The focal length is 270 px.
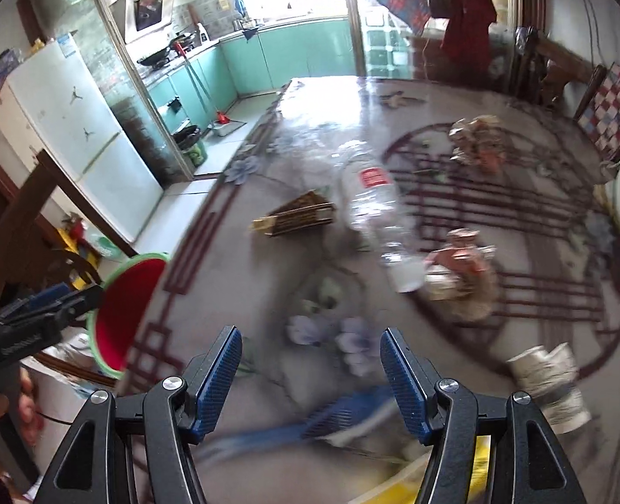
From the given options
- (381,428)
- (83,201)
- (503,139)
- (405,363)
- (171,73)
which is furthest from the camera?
(171,73)

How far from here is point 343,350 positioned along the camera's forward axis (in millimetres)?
217

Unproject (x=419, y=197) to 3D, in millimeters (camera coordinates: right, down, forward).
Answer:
(132, -66, 299)

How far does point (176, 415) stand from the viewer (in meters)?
0.063

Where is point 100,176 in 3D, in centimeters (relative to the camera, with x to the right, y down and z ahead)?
(-123.5, -46.2, 117.6)

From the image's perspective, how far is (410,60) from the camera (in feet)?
2.825

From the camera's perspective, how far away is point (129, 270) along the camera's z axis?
456 millimetres

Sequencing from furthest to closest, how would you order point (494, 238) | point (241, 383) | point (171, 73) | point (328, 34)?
1. point (328, 34)
2. point (171, 73)
3. point (494, 238)
4. point (241, 383)

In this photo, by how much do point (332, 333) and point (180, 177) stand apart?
191.3cm

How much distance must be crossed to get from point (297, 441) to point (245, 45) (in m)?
2.861

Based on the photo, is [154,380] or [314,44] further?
[314,44]

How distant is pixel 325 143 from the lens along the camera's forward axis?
0.395 meters

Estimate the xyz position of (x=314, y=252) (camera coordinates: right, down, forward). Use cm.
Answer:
(0.5, 0.0, 28.1)

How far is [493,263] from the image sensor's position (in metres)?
0.233

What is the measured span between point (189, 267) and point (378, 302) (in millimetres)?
220

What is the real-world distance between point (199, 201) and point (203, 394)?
1.689 m

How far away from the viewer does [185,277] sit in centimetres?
29.4

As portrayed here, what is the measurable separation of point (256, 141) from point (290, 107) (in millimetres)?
130

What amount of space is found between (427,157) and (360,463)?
1.224 ft

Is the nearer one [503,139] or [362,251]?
[362,251]

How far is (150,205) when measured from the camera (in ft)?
5.343

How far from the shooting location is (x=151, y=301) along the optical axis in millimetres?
284

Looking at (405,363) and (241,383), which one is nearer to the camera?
(405,363)
